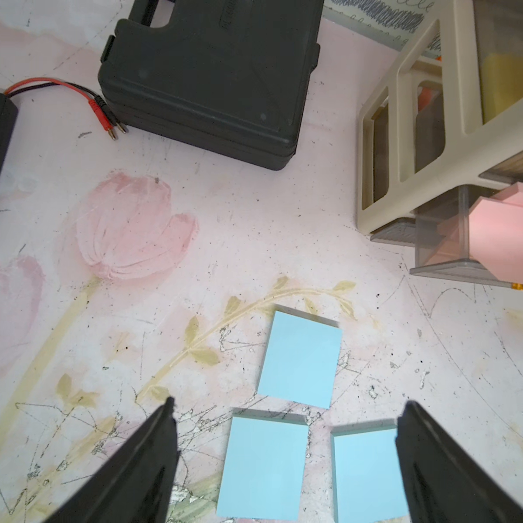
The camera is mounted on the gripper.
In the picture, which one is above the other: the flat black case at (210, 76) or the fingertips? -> the flat black case at (210, 76)
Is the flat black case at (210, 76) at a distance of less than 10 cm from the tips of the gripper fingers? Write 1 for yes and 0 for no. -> 0
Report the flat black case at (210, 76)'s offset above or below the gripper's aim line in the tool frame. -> 10.3 cm up
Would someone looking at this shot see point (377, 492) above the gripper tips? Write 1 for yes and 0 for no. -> 0
